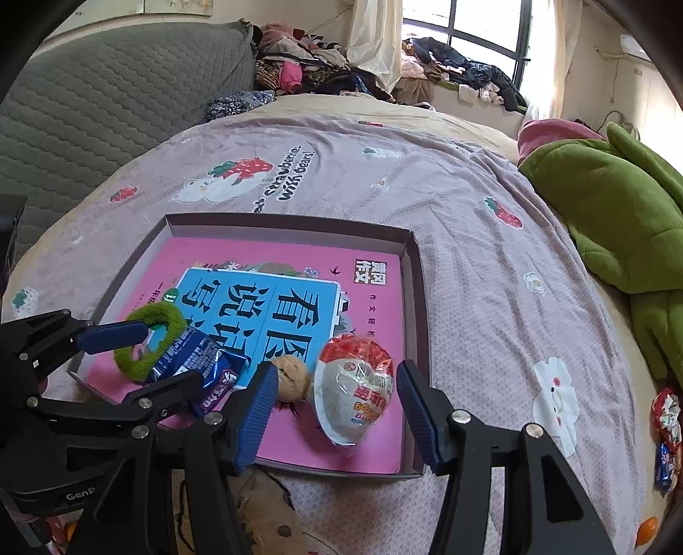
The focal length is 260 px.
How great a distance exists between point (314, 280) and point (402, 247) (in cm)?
9.9

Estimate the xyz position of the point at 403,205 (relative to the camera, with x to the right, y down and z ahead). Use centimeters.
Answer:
(9.0, -13.0, 34.3)

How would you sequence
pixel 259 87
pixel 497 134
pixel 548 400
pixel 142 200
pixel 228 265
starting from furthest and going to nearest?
pixel 259 87 > pixel 497 134 > pixel 142 200 > pixel 228 265 > pixel 548 400

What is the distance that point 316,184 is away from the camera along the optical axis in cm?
37.0

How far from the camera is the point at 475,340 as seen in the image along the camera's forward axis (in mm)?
214

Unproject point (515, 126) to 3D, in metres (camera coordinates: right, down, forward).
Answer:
(1.768, -1.735, 1.750)

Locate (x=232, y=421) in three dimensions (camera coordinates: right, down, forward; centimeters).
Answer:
(-3.6, 4.1, 7.7)

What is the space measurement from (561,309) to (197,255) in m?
0.44

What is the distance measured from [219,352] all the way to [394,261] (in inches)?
7.41

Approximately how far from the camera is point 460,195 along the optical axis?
37.2 centimetres

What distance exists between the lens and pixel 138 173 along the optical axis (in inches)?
16.71

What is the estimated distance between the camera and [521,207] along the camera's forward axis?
38.2 centimetres

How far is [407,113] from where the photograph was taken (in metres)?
0.91

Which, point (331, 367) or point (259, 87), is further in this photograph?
point (259, 87)

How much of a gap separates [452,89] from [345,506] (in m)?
2.80

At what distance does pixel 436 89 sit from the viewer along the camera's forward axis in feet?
5.66

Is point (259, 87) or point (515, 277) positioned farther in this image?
point (259, 87)

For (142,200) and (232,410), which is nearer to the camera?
(232,410)

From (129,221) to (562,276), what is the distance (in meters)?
0.67

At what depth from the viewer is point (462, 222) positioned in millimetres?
328

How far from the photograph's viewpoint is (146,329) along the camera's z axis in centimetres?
15.6

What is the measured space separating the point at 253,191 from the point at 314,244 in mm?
160

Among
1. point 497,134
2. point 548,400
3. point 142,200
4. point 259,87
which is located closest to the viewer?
point 548,400
